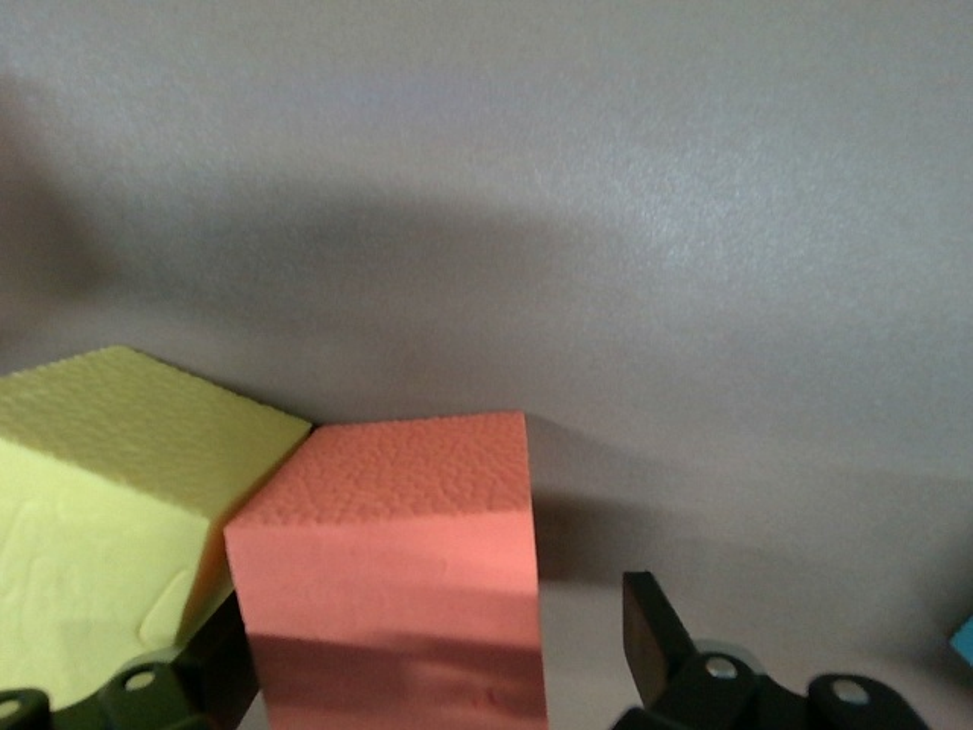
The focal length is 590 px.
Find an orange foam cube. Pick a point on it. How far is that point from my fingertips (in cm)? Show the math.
Where the fingertips would meet: at (451, 581), depth ≈ 16.4 cm
Orange foam cube: at (403, 572), depth ≈ 11.0 cm
Forward = object depth - fingertip depth = 11.0 - 16.4 = -5.4 cm
Right of the fingertips ≈ -0.5 cm
Down from the fingertips ≈ -2.1 cm
Straight-line distance = √(forward² + right² + down²) = √((-5.4)² + (-0.5)² + (-2.1)²) = 5.8 cm
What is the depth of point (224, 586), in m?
0.125
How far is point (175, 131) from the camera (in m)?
0.151
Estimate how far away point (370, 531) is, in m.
0.109
